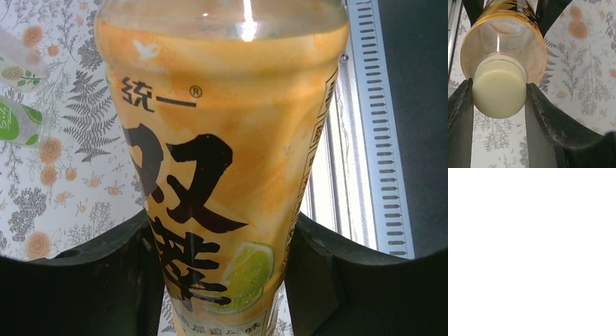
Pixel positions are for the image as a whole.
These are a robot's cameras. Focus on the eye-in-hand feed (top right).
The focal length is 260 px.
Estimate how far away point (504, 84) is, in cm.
13.5
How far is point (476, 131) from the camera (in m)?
0.106
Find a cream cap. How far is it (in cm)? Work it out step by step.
Position in the image: (499, 86)
Endpoints: (498, 118), (500, 54)
Span in pixels = √((500 − 498)² + (118 − 54)²) = 64 px
Real span ≈ 3.5 cm
Depth = focal length × real span / span in pixels = 260 × 3.5 / 64 = 14.2 cm
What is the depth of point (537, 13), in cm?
25.3
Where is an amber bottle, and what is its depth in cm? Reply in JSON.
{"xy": [506, 39], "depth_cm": 16.8}
